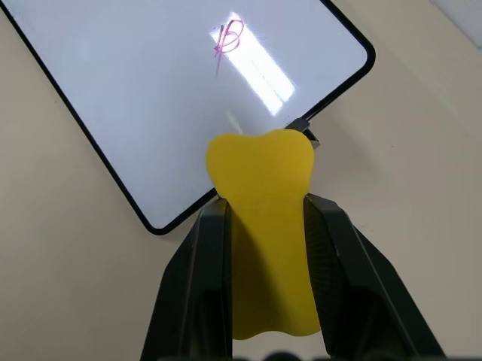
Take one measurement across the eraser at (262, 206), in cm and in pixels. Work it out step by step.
Real span ≈ 6.2 cm
Endpoints: (258, 136), (270, 331)
Span in the image = sqrt((270 - 258)^2 + (331 - 136)^2) = 195 px
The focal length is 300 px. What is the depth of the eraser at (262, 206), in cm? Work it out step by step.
Depth = focal length * real span / span in the image = 300 * 6.2 / 195 = 9.5 cm
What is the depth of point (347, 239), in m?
0.069
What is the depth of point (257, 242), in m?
0.094
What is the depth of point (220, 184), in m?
0.097
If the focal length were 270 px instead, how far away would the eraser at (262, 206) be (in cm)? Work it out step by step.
Depth = focal length * real span / span in the image = 270 * 6.2 / 195 = 8.6 cm
